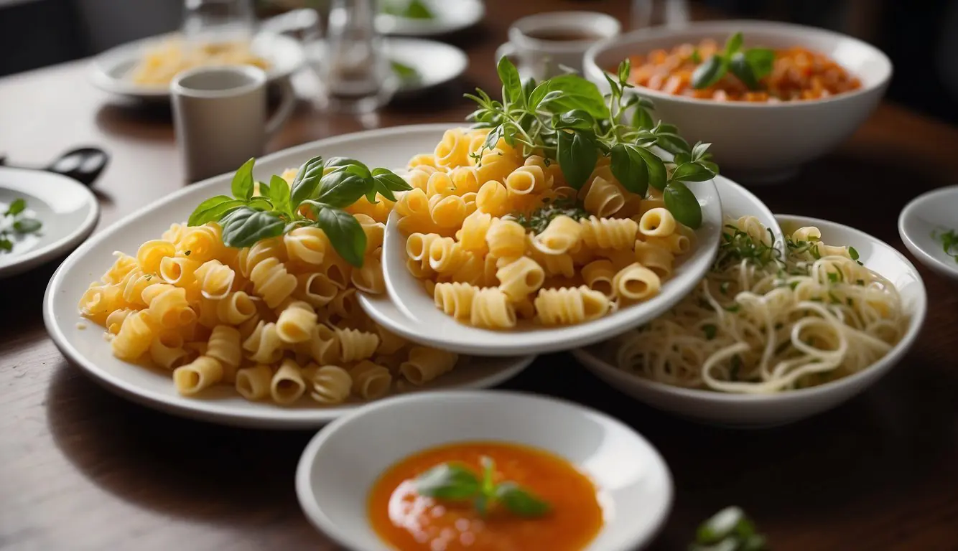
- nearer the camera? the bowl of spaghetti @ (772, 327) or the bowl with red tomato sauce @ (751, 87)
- the bowl of spaghetti
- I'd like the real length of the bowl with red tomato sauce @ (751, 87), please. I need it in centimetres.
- 24.8 cm
